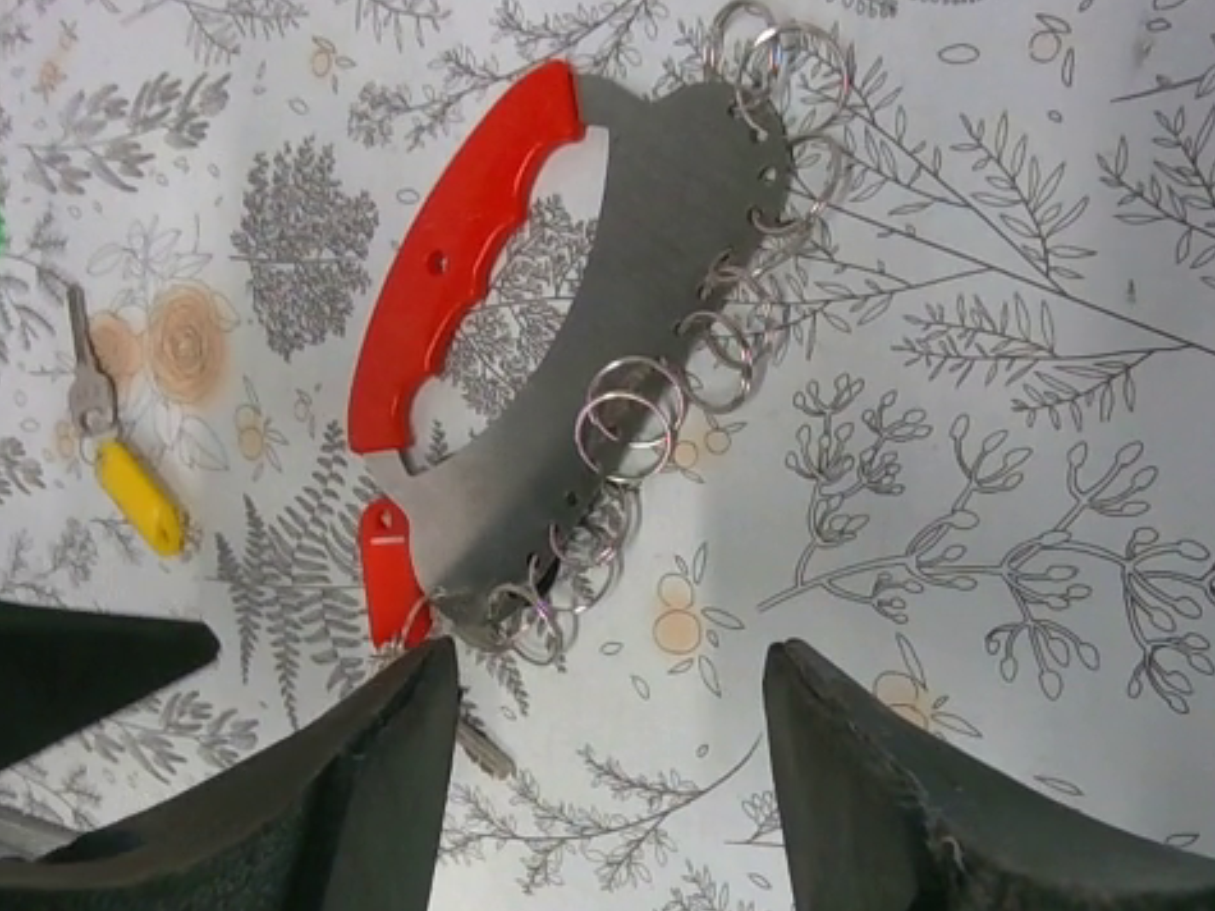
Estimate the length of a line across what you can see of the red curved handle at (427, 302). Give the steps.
Physical size ≈ 11.6 cm
Endpoints: (351, 439), (563, 62)
Size in the image = √((563 − 351)² + (439 − 62)²) = 433 px
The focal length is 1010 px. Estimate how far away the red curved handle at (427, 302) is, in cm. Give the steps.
Distance from the camera = focal length × physical size / size in the image = 1010 × 11.6 / 433 = 27.1 cm
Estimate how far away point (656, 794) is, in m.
0.26
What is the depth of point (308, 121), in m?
0.29
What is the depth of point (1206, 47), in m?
0.18
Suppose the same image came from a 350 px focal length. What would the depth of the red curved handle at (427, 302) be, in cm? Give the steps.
Distance from the camera = focal length × physical size / size in the image = 350 × 11.6 / 433 = 9.4 cm
